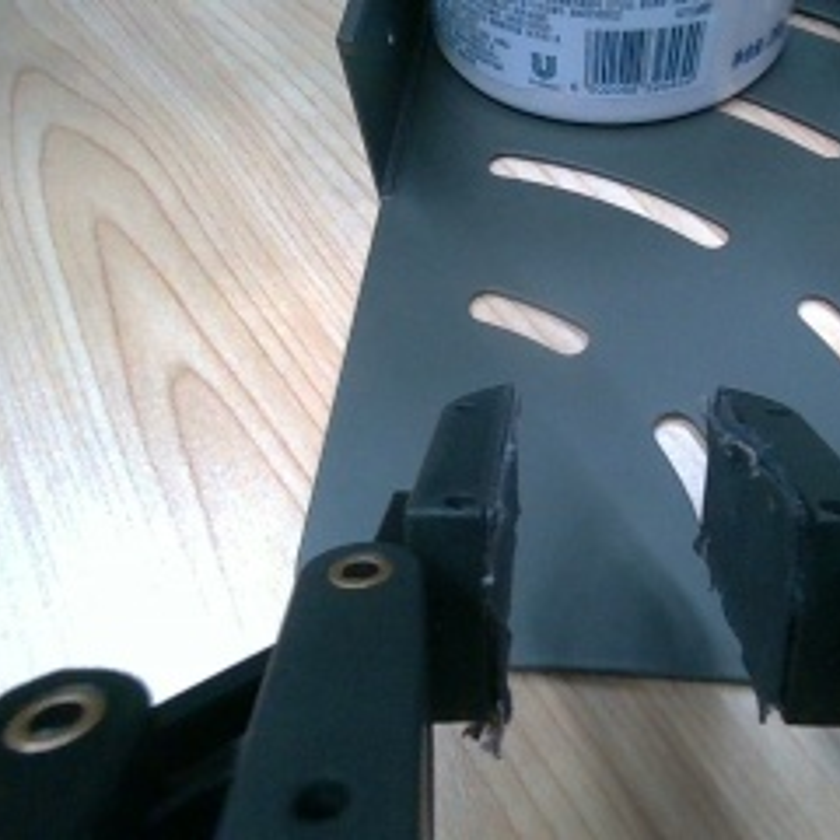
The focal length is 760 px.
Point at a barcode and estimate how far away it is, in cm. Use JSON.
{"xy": [635, 57], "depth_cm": 16.0}
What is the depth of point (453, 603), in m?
0.075
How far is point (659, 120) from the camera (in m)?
0.179
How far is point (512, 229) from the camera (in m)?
0.163
